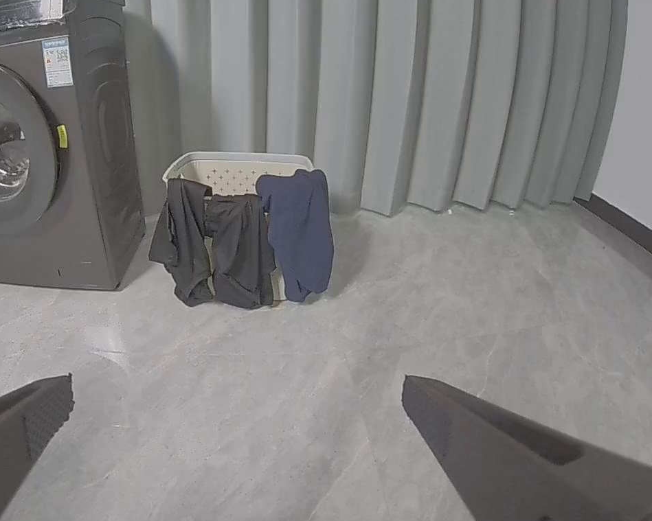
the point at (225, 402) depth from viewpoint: 0.721 m
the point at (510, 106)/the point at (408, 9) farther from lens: the point at (510, 106)
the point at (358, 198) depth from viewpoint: 1.432 m
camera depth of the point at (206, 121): 1.171 m
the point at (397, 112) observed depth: 1.264 m
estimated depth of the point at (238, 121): 1.154 m
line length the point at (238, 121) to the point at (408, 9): 0.722 m
